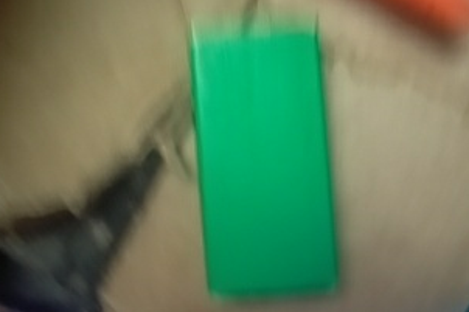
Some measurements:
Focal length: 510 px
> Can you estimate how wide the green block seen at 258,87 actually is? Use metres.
0.029 metres
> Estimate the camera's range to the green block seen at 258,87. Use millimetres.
118 millimetres
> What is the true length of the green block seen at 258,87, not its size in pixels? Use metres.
0.062 metres
